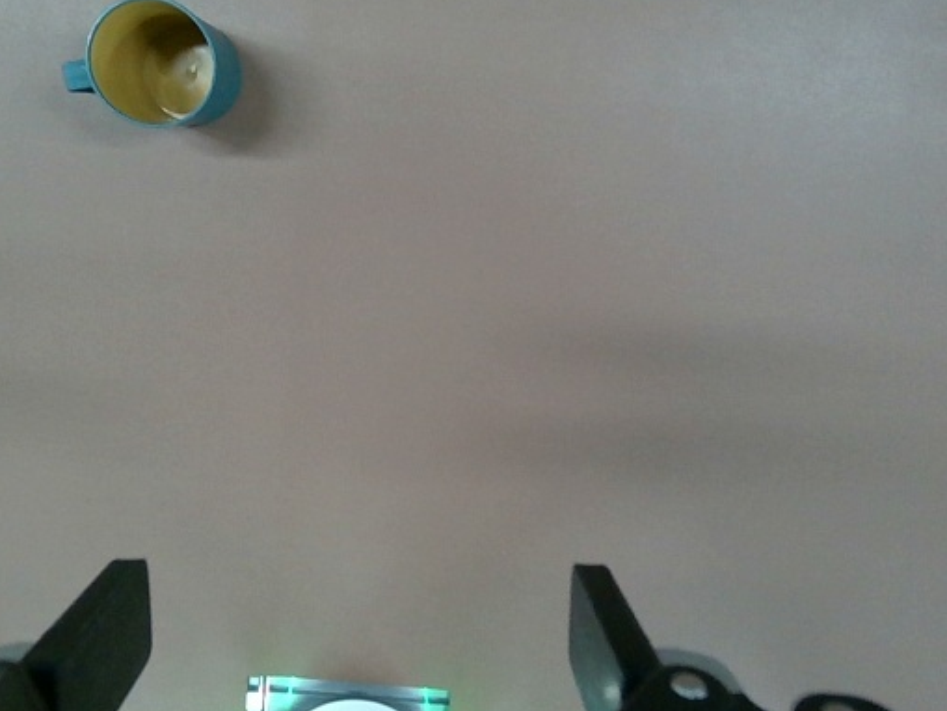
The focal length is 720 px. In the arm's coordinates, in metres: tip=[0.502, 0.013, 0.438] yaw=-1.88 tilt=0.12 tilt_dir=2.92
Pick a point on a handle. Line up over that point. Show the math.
Handle: at (79, 80)
Spot straight below the gripper: (391, 268)
Error right in the image ≈ -0.201 m
Error up in the image ≈ 0.142 m
Image right, in the arm's axes = (cos(yaw), sin(yaw)) = (cos(-1.88), sin(-1.88)) = (-0.304, -0.953)
Image up, in the arm's axes = (-sin(yaw), cos(yaw)) = (0.953, -0.304)
Move = error right · image right + error up · image up = -0.201 · (-0.304, -0.953) + 0.142 · (0.953, -0.304) = (0.196, 0.148) m
Goal = tip + move = (0.502, 0.013) + (0.196, 0.148) = (0.698, 0.161) m
Distance to move = √(0.196² + 0.148²) = 0.246 m
Already lined up (within 0.02 m)? 0.246 ≥ 0.02, so no
